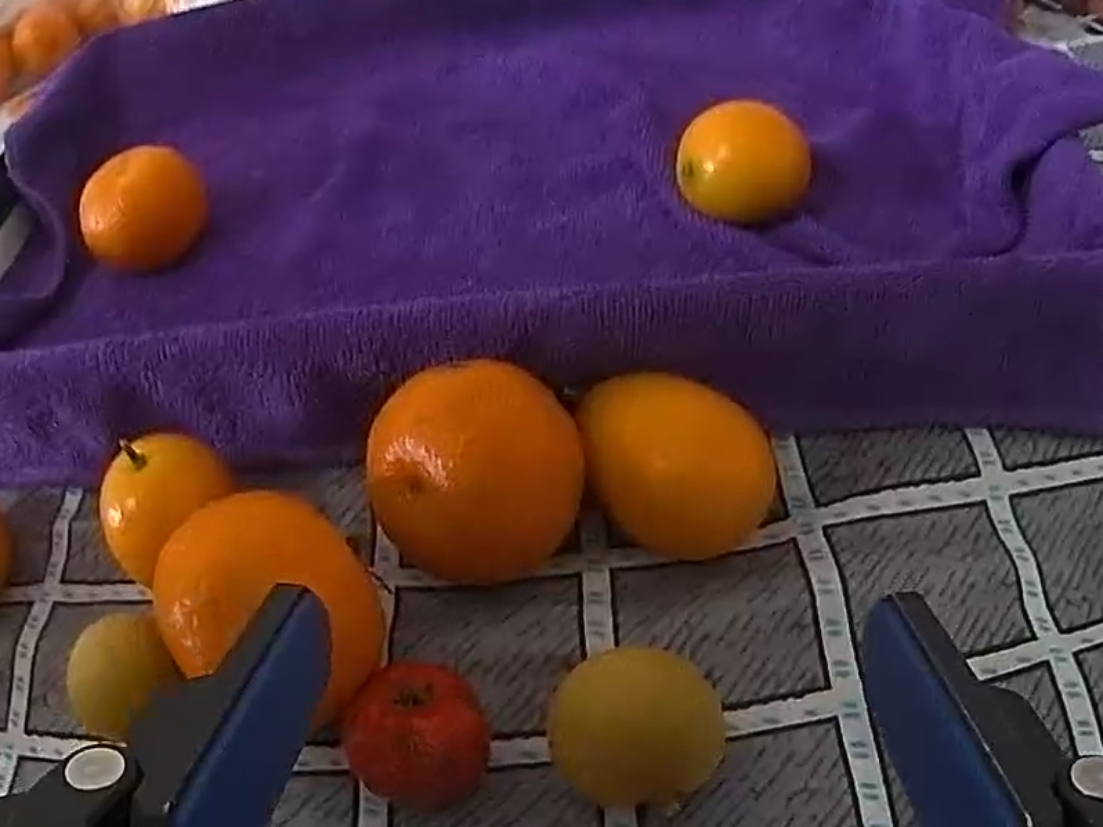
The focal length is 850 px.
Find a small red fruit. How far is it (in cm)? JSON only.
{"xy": [412, 737], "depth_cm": 12.2}
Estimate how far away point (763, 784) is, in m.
0.129
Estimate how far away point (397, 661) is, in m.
0.136
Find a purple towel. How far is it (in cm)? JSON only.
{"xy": [436, 156], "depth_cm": 25.7}
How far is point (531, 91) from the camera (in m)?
0.280
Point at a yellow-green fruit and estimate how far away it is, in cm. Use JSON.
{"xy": [635, 718], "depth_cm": 12.1}
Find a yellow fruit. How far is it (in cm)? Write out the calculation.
Location: (682, 469)
Endpoints: (662, 374), (699, 560)
Apparent size = √((699 − 662)² + (560 − 374)²) = 190 px
Physical size ≈ 3.5 cm
Depth = focal length × physical size ÷ apparent size = 850 × 3.5 ÷ 190 = 15.7 cm
